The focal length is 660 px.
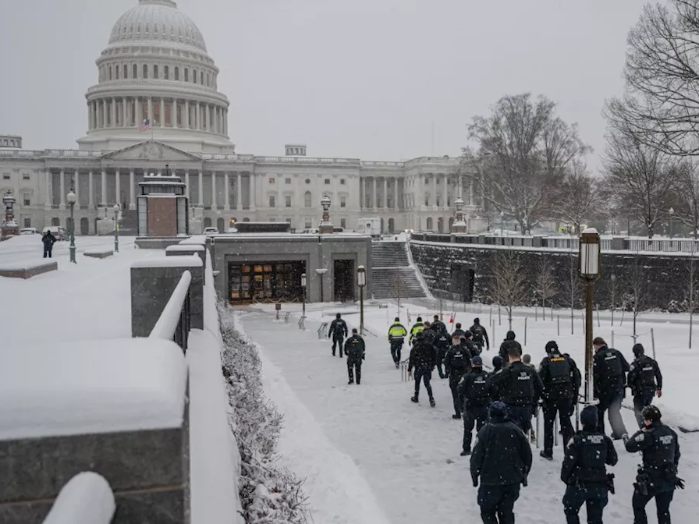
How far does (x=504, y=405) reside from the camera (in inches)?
302

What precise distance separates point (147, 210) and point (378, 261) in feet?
87.8

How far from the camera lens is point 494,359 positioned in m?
11.5

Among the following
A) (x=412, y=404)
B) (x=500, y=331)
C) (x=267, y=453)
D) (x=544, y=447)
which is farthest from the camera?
(x=500, y=331)

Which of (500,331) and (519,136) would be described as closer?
(500,331)

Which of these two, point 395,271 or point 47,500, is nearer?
point 47,500

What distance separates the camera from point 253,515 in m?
6.31

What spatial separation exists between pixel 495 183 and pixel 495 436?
52.6 metres

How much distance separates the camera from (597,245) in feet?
39.3

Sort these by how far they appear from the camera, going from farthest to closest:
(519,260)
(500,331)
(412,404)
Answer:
(519,260), (500,331), (412,404)

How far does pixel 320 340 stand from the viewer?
28261mm

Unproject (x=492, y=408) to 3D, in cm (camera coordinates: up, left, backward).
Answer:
(-170, -167, -762)

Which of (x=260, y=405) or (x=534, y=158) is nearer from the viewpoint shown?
(x=260, y=405)

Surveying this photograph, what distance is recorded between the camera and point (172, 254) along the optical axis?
13973mm

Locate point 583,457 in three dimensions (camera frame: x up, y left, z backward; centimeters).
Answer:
(-228, -274, -758)

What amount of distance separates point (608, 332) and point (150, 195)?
2318cm

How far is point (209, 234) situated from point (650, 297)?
34.6 m

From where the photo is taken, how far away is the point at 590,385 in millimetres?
12126

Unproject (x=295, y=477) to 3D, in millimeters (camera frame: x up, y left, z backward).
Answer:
(-3281, 817, -10144)

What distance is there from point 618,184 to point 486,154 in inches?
659

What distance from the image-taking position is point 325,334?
1167 inches

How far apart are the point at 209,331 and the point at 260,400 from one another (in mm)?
1751

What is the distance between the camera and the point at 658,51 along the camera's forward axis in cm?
3281
